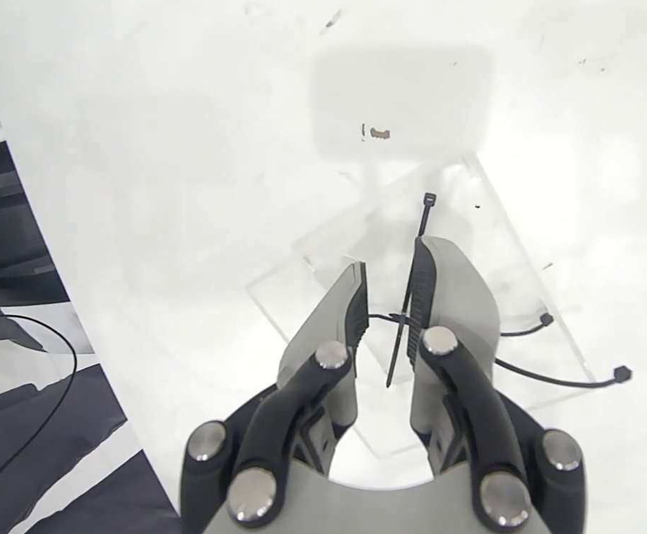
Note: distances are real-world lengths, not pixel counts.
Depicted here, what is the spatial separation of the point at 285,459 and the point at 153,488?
0.737 meters

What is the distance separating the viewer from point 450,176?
0.129m

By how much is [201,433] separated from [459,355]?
62 mm

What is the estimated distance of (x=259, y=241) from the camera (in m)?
0.167

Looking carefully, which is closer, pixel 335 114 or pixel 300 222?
pixel 335 114

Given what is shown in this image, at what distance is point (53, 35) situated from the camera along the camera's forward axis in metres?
0.163

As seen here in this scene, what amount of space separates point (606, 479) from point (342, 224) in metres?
0.188

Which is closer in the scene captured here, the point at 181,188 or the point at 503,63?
the point at 503,63

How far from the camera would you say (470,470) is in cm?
6.0

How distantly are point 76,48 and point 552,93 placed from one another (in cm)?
20.7

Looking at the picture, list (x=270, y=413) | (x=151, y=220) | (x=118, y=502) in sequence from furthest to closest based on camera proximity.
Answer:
(x=118, y=502)
(x=151, y=220)
(x=270, y=413)

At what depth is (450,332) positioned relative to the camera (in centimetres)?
8.5

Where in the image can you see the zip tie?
(425,218)

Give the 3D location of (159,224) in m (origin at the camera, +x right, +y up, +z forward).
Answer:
(-0.082, 0.022, 0.183)

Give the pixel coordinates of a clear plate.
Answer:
(511, 273)

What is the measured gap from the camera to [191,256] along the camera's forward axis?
0.183 metres

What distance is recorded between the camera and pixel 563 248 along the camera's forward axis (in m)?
0.124

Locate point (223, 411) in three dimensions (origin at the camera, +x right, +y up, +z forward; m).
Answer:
(-0.060, -0.089, 0.219)

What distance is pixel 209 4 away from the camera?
0.442ft
